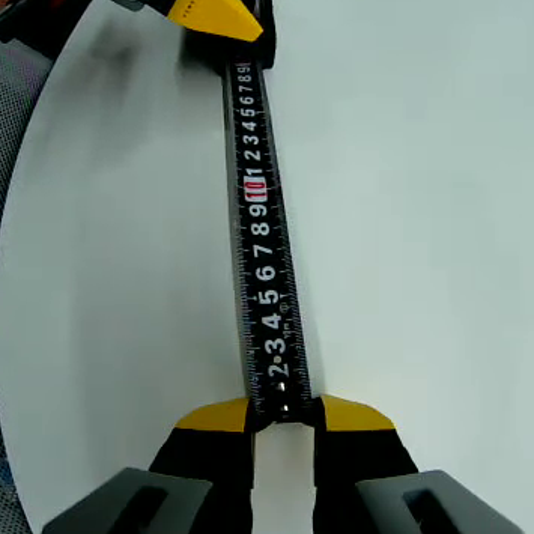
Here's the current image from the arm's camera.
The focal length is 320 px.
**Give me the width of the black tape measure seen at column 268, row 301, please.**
2.2 centimetres

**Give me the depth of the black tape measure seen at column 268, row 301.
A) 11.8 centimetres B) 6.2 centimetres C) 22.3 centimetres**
A)

